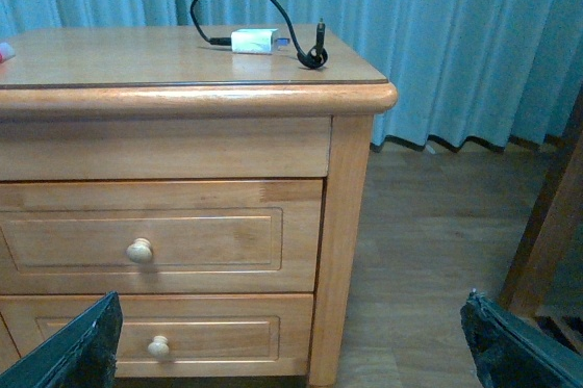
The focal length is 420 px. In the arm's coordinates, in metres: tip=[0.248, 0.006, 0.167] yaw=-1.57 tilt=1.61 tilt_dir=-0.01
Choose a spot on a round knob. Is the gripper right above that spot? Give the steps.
Round knob: pixel (140, 252)
Going straight down, the gripper lands: below the picture
Offset right in the picture ~ -0.126 m
Offset up in the picture ~ 0.278 m
Picture right, in the arm's axes = (cos(yaw), sin(yaw)) = (cos(-1.57), sin(-1.57)) = (0.001, -1.000)
Picture up, in the arm's axes = (-sin(yaw), cos(yaw)) = (1.000, 0.001)
Move = offset right * picture right + offset up * picture up = -0.126 * (0.001, -1.000) + 0.278 * (1.000, 0.001) = (0.278, 0.126) m
Target = tip + move = (0.248, 0.006) + (0.278, 0.126) = (0.526, 0.132) m
Distance to move = sqrt(0.278**2 + 0.126**2) = 0.305 m
Lined up (within 0.02 m)? 0.305 >= 0.02, so no
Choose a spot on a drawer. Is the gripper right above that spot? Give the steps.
Drawer: pixel (213, 236)
Going straight down, the gripper lands: below the picture
Offset right in the picture ~ -0.051 m
Offset up in the picture ~ 0.295 m
Picture right, in the arm's axes = (cos(yaw), sin(yaw)) = (cos(-1.57), sin(-1.57)) = (0.001, -1.000)
Picture up, in the arm's axes = (-sin(yaw), cos(yaw)) = (1.000, 0.001)
Move = offset right * picture right + offset up * picture up = -0.051 * (0.001, -1.000) + 0.295 * (1.000, 0.001) = (0.295, 0.051) m
Target = tip + move = (0.248, 0.006) + (0.295, 0.051) = (0.543, 0.057) m
Distance to move = sqrt(0.295**2 + 0.051**2) = 0.299 m
Lined up (within 0.02 m)? 0.299 >= 0.02, so no
